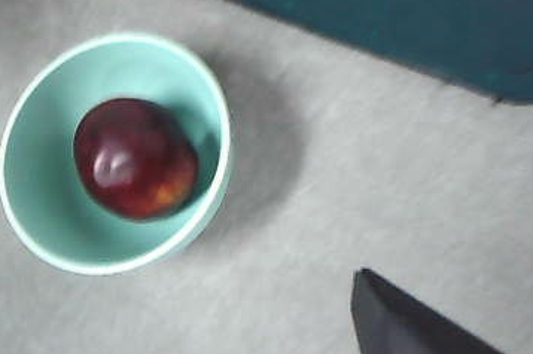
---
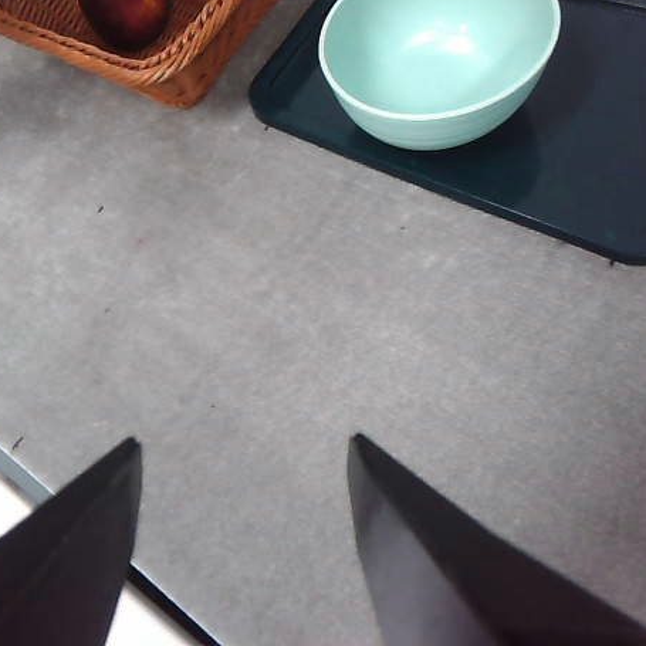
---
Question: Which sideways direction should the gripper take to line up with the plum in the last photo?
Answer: left

